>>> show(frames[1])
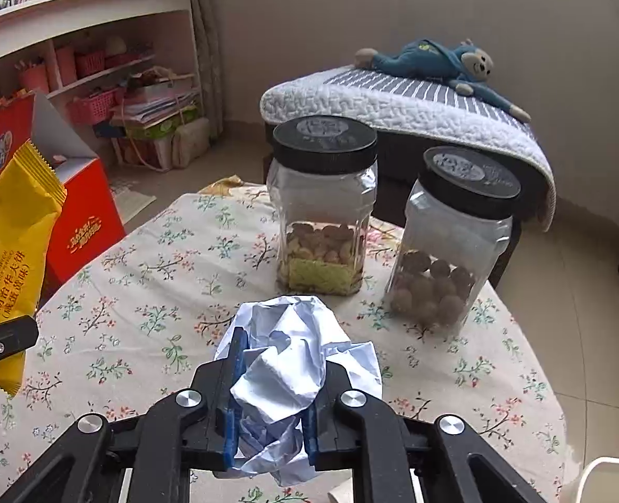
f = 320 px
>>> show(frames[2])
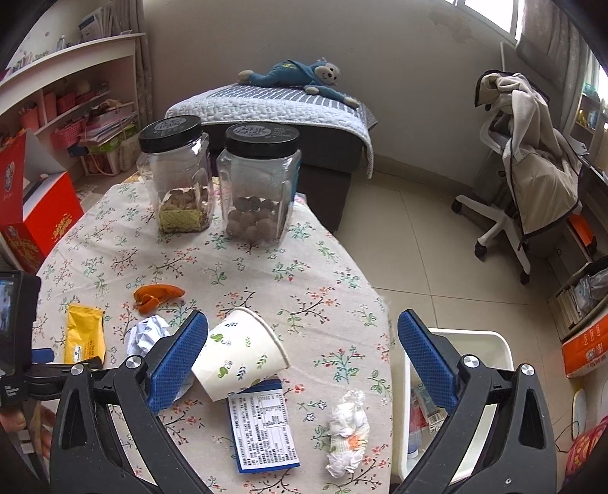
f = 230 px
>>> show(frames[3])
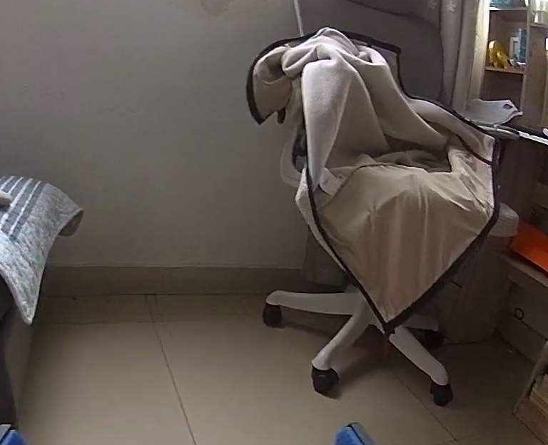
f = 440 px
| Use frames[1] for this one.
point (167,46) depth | 102.6 centimetres |
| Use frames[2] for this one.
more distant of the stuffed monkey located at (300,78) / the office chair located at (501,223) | The office chair |
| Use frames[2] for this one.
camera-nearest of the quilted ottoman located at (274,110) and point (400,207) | The quilted ottoman located at (274,110) |
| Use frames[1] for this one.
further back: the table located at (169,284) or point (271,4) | Point (271,4) |
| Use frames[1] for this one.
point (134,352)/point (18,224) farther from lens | Point (134,352) |
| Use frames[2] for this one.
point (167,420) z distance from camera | 15.9 centimetres |
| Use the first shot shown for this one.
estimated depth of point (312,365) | 9.4 centimetres |
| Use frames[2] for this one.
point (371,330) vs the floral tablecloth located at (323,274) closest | Point (371,330) |
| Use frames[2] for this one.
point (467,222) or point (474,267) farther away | Point (467,222) |
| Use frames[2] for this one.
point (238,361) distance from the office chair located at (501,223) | 118.8 centimetres |
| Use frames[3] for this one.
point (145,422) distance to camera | 74.3 centimetres |
